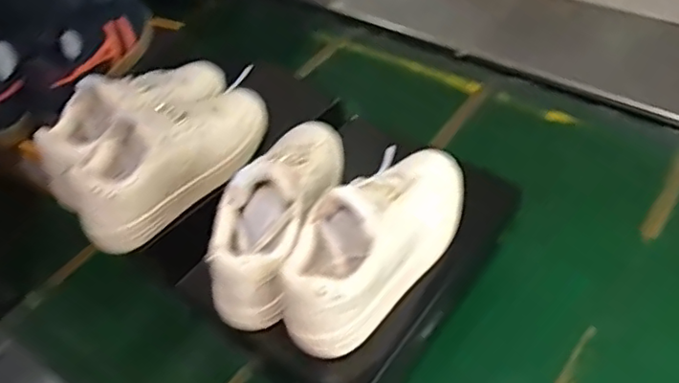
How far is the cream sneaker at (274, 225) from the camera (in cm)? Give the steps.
Edges: (319, 121), (230, 326)
Real span across the view ≈ 23.1 cm
Span in the image = √((319 - 230)² + (326 - 121)²) = 223 px
Focal length ≈ 600 px
Depth = focal length · real span / span in the image = 600 · 23.1 / 223 = 62.2 cm
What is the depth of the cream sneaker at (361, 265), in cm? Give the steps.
Edges: (452, 156), (289, 336)
Real span across the view ≈ 23.5 cm
Span in the image = √((452 - 289)² + (336 - 156)²) = 243 px
Depth = focal length · real span / span in the image = 600 · 23.5 / 243 = 58.0 cm
